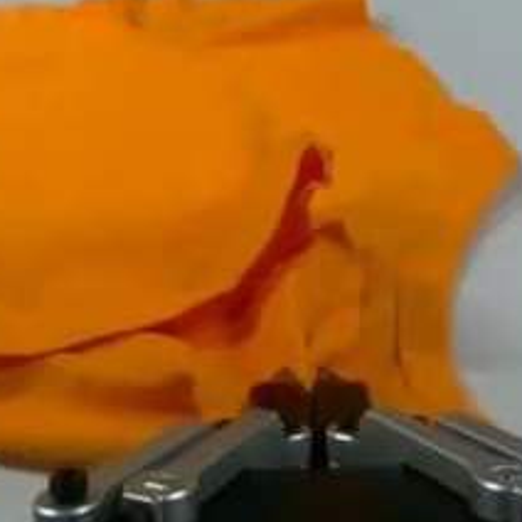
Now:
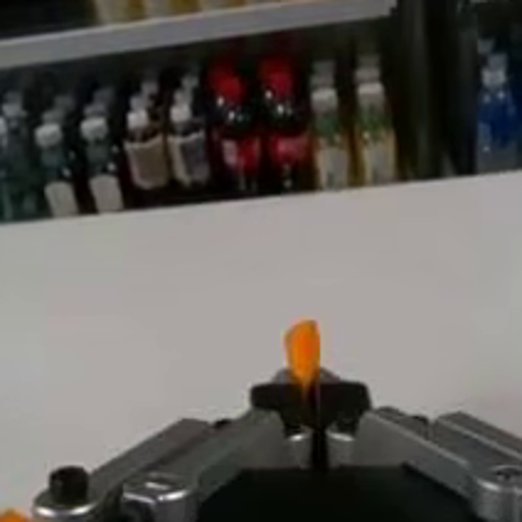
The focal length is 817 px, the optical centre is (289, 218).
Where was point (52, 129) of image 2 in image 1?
out of view
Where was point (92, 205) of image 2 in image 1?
hidden
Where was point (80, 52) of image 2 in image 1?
out of view
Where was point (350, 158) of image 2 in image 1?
hidden
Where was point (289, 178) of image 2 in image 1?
hidden
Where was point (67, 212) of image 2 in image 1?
hidden
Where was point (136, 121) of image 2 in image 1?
out of view
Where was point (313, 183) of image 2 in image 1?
hidden
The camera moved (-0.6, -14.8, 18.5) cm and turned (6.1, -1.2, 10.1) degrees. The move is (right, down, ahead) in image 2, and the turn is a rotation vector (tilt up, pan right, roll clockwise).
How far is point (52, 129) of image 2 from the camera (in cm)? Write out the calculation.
In image 1: out of view, so can't triangulate
Depth by eye: about 125.6 cm
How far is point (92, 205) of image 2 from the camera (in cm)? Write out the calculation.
In image 1: hidden, so can't triangulate
Depth by eye: about 130.6 cm
